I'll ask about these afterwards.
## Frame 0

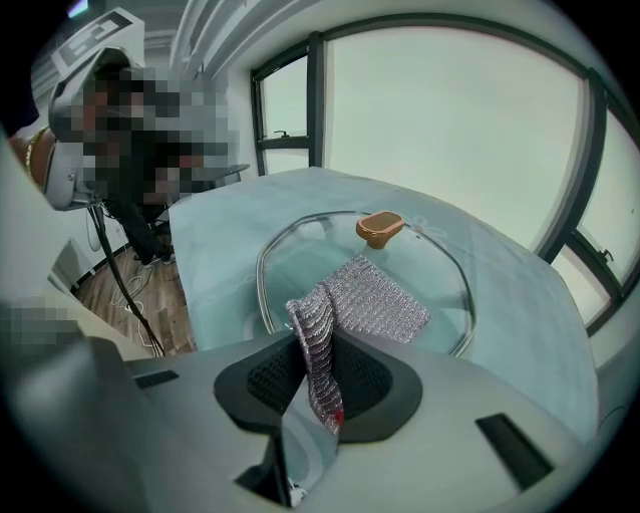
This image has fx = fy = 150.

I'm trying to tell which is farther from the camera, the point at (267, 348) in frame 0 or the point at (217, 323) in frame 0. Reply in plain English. The point at (217, 323) in frame 0 is further away.
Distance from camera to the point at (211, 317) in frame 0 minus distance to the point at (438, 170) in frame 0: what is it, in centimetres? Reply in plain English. My estimate is -51.1 cm.
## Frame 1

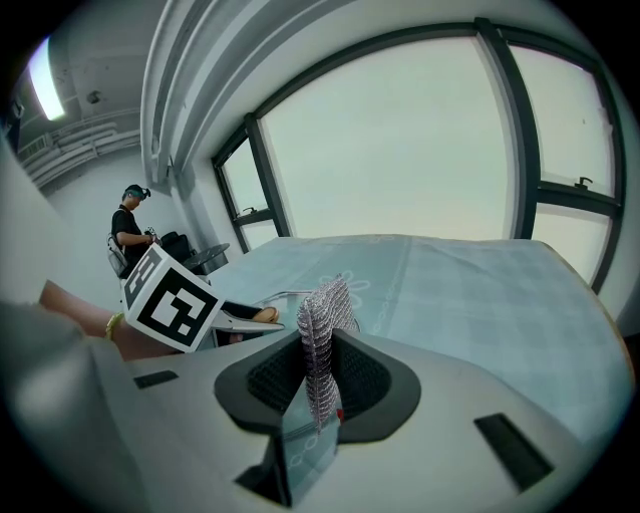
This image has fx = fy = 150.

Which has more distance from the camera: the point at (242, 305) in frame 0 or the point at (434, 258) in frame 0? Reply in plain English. It would be the point at (434, 258) in frame 0.
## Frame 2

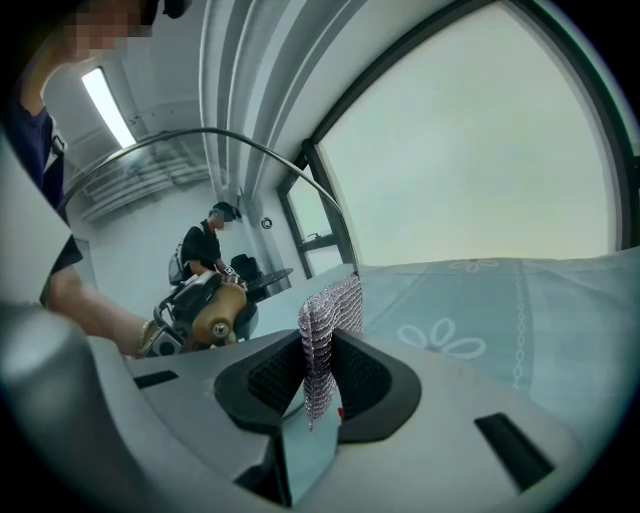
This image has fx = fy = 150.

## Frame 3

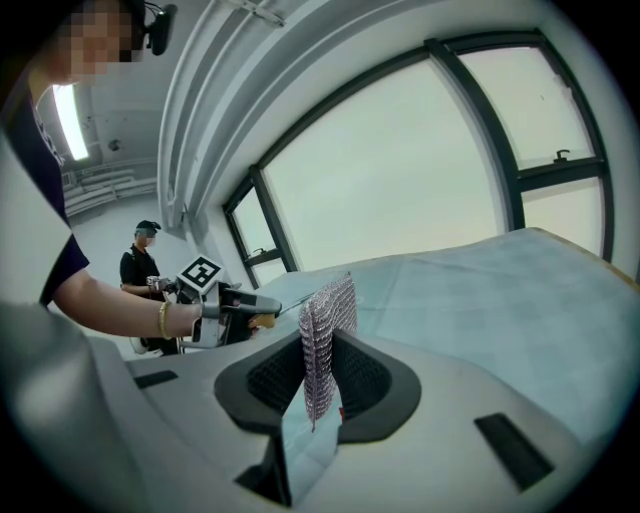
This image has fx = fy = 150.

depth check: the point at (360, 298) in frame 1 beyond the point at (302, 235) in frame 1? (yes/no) No
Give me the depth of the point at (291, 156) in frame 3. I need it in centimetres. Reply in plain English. That's 111.5 cm.
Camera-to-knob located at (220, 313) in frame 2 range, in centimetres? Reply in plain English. Estimated at 11.3 cm.
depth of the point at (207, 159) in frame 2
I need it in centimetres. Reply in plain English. Its depth is about 109.6 cm.
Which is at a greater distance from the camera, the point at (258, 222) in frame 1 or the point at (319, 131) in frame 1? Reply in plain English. The farther one is the point at (258, 222) in frame 1.
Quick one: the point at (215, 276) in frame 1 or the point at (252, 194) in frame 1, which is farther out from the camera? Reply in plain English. The point at (252, 194) in frame 1 is further.
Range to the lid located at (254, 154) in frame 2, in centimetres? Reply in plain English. I'd say 138.5 cm.
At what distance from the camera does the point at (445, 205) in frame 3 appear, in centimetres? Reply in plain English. 65.5 cm, roughly.
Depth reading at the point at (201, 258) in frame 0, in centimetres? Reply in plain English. Looks like 21.0 cm.
